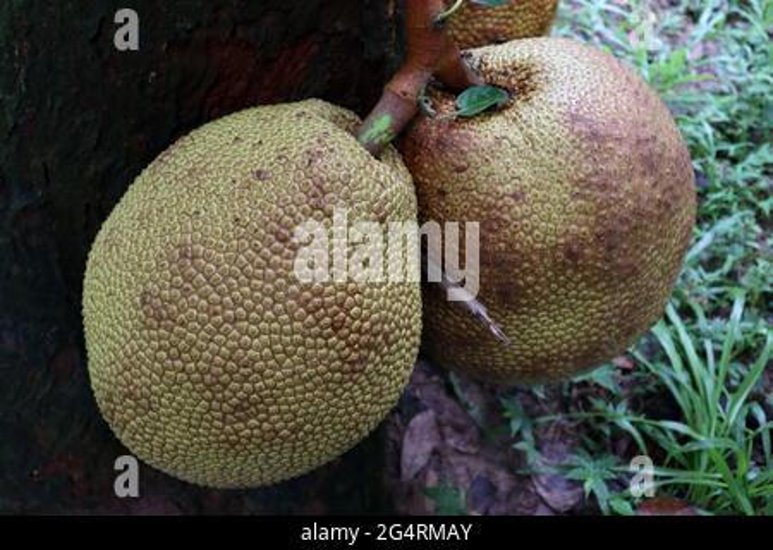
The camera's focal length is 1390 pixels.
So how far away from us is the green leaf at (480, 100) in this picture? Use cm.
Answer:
123.4
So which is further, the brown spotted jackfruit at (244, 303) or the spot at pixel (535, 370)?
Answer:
spot at pixel (535, 370)
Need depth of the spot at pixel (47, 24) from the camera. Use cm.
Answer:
116.6
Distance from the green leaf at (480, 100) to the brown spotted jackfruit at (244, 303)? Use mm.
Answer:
294
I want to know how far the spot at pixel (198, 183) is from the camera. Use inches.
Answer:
45.1
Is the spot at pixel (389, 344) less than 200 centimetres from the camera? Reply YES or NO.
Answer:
YES
